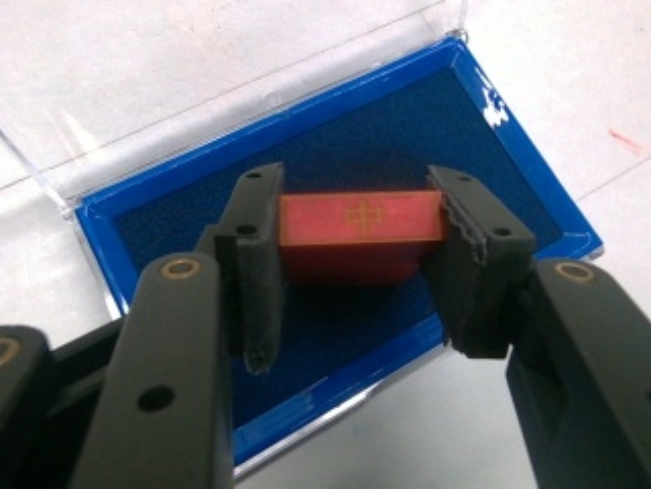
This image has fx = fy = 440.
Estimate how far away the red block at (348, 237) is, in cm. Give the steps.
True size ≈ 3.2 cm
Opposite edges: (279, 240), (442, 234)
Apparent size = √((442 - 279)² + (240 - 234)²) = 163 px
Distance = focal length × true size / apparent size = 440 × 3.2 / 163 = 8.6 cm
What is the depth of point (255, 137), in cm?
13.1
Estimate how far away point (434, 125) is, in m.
0.14
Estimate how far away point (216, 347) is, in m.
0.06
